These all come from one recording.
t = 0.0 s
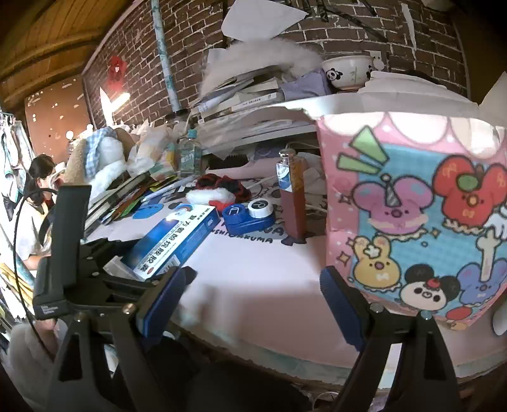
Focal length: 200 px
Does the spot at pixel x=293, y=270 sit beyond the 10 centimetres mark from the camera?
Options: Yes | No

Yes

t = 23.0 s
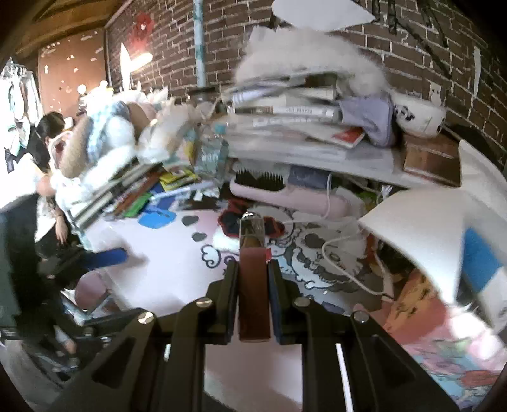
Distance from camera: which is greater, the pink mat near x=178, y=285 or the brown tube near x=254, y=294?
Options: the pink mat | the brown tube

the pink mat

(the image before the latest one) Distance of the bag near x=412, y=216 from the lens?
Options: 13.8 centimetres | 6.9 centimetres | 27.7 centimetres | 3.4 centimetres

6.9 centimetres

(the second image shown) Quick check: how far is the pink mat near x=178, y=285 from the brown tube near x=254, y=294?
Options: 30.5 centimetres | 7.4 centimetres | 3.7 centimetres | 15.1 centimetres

15.1 centimetres

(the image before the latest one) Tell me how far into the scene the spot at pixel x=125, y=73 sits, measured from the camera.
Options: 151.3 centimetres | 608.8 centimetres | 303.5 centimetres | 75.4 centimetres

75.4 centimetres

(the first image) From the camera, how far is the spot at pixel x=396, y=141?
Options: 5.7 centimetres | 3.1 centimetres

5.7 centimetres

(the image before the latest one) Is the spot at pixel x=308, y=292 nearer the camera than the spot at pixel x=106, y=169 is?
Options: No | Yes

Yes

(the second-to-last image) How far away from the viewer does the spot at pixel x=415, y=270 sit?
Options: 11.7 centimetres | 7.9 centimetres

7.9 centimetres

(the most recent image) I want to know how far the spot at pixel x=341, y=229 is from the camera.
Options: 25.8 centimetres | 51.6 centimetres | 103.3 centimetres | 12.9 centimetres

25.8 centimetres

